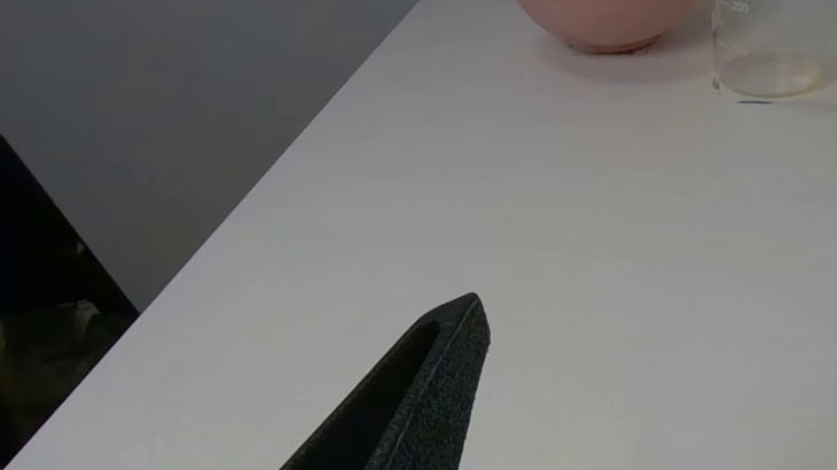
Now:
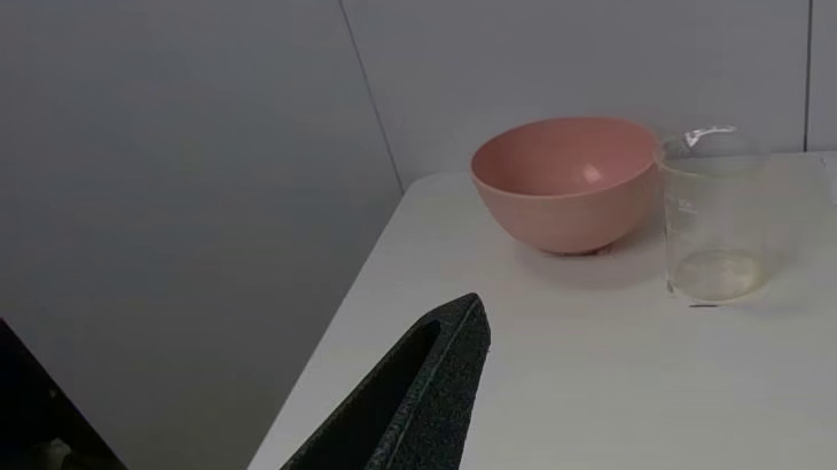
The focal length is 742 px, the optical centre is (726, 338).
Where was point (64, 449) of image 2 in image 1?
[92, 311]
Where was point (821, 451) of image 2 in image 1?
out of view
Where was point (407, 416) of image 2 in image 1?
on the gripper
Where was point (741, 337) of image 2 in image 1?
[798, 133]
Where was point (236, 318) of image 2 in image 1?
[245, 148]
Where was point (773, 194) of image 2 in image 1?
out of view
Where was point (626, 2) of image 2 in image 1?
out of view
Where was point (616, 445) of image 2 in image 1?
[644, 229]
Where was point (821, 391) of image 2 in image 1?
out of view
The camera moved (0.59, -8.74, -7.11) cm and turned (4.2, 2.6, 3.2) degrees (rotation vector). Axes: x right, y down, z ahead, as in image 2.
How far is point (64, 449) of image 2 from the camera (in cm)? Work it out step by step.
Same point in image 1: (92, 311)
Lens distortion: too large to triangulate
Depth by eye ≈ 131.6 cm
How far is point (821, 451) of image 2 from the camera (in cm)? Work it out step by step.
Same point in image 1: out of view, so can't triangulate
Depth by eye ≈ 42.9 cm
